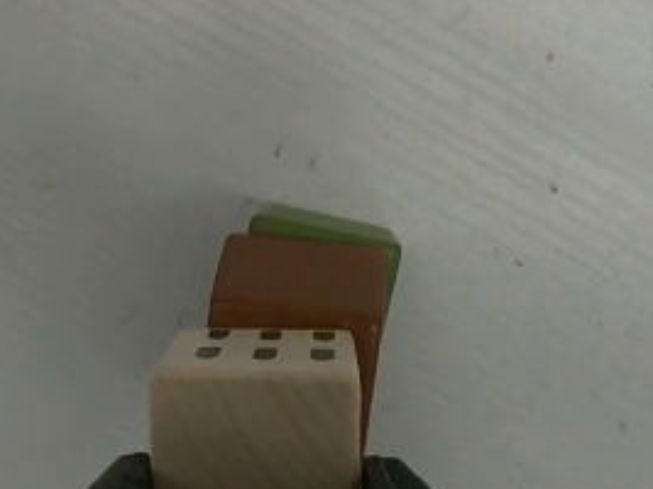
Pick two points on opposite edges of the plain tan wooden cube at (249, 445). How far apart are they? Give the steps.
True span: about 2.9 cm
Edge pixels: (151, 444), (357, 448)
Span in the image = sqrt((357 - 151)^2 + (448 - 444)^2) = 206 px
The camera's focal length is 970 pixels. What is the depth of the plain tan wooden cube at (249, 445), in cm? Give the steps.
Depth = focal length * true span / span in the image = 970 * 2.9 / 206 = 13.7 cm
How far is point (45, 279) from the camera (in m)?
0.219
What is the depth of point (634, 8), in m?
0.198
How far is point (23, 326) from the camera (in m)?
0.222
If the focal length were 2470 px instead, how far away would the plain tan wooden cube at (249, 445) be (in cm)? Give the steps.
Depth = focal length * true span / span in the image = 2470 * 2.9 / 206 = 34.8 cm
